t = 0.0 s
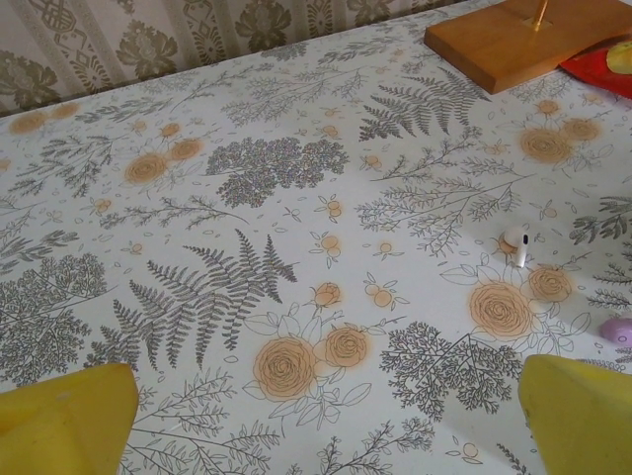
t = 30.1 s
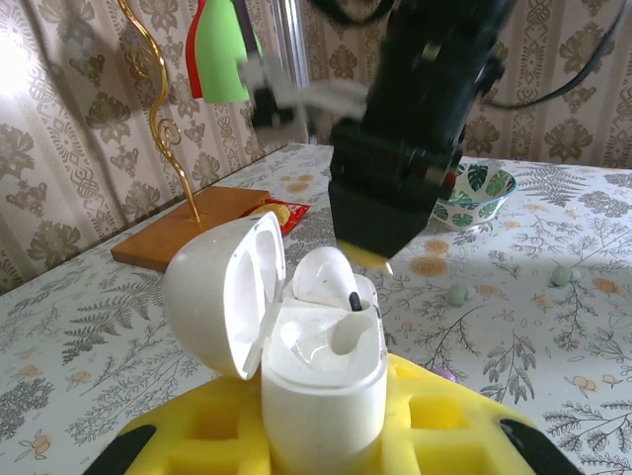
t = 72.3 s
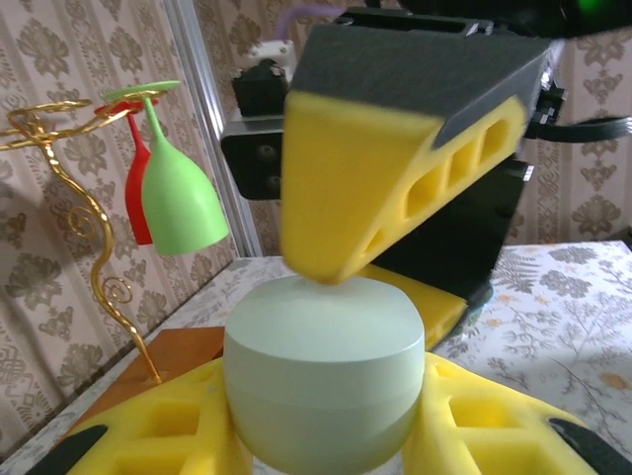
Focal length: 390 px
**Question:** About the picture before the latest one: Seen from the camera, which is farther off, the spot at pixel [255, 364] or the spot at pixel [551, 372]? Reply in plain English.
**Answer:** The more distant is the spot at pixel [551, 372].

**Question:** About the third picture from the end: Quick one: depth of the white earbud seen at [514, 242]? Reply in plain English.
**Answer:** The white earbud seen at [514, 242] sits about 11.0in away.

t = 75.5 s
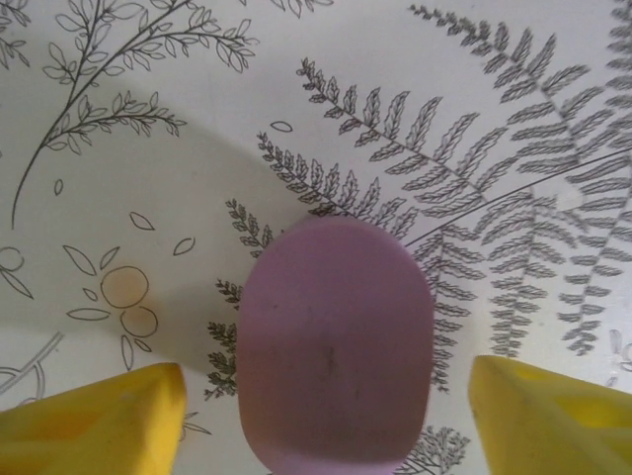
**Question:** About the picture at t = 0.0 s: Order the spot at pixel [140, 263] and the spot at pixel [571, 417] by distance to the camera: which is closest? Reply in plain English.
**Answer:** Should be the spot at pixel [571, 417].

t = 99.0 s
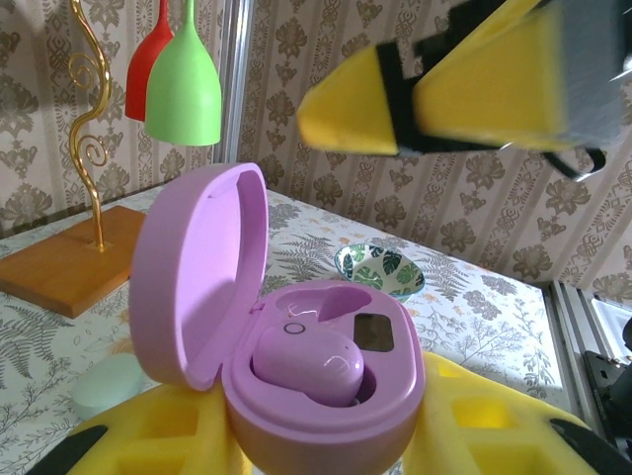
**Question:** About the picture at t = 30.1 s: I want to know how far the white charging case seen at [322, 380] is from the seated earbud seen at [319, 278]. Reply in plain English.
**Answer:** That's roughly 1.0in.

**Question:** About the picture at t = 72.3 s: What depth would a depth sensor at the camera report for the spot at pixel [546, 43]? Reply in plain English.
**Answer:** It's roughly 3.1in from the lens.

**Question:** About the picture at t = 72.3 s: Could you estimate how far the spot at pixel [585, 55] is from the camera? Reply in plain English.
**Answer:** I'd say 22.0in.

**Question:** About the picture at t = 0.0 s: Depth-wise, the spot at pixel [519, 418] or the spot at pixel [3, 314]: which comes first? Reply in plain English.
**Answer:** Looks like the spot at pixel [519, 418].

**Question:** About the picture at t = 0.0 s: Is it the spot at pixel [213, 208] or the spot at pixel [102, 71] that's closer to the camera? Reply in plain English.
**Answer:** the spot at pixel [213, 208]

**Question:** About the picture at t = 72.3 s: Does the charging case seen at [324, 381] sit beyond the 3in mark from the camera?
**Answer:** no

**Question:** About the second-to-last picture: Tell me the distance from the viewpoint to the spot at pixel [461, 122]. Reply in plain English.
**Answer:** About 3.7in from the camera.

